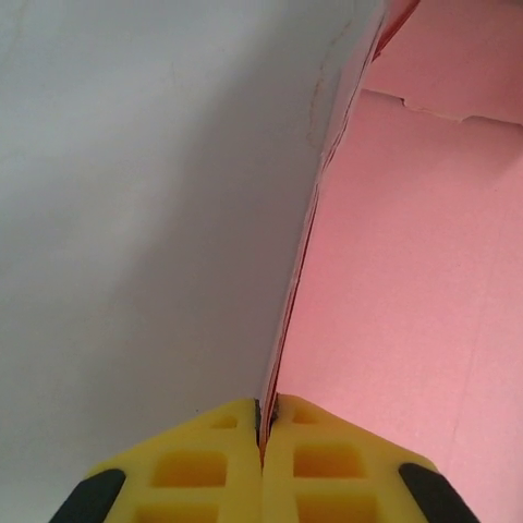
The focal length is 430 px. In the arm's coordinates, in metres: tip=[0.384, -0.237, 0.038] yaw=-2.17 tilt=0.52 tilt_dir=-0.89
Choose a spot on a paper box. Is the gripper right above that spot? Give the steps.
Paper box: pixel (429, 272)
Spot straight below the gripper: (250, 396)
Error right in the image ≈ 0.050 m
Error up in the image ≈ 0.033 m
Image right, in the arm's axes = (cos(yaw), sin(yaw)) = (cos(-2.17), sin(-2.17)) = (-0.564, -0.826)
Image up, in the arm's axes = (-sin(yaw), cos(yaw)) = (0.826, -0.564)
Move = error right * image right + error up * image up = 0.050 * (-0.564, -0.826) + 0.033 * (0.826, -0.564) = (-0.001, -0.060) m
New position = tip + move = (0.384, -0.237) + (-0.001, -0.060) = (0.383, -0.297) m
Length of the move = sqrt((-0.001)^2 + (-0.060)^2) = 0.060 m
Lined up (within 0.02 m)? 0.060 >= 0.02, so no
